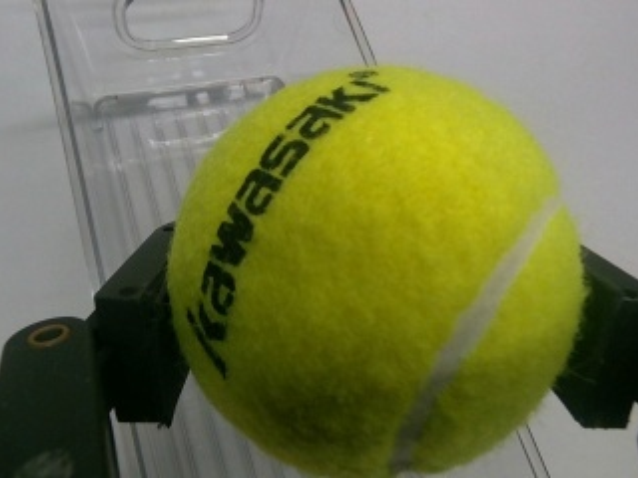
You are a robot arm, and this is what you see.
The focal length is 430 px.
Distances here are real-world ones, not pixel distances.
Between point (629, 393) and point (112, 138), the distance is 0.20 m.
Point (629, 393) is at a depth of 0.07 m.
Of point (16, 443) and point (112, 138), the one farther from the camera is point (112, 138).
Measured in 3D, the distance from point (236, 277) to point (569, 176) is 0.27 m.
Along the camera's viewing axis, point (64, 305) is 0.17 m out.
